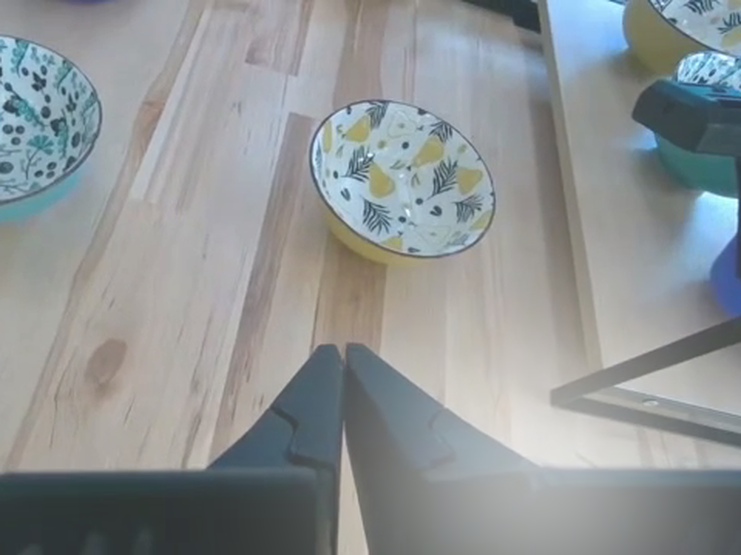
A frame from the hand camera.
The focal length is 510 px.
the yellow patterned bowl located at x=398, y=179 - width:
0.104 m
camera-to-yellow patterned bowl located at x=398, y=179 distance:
0.358 m
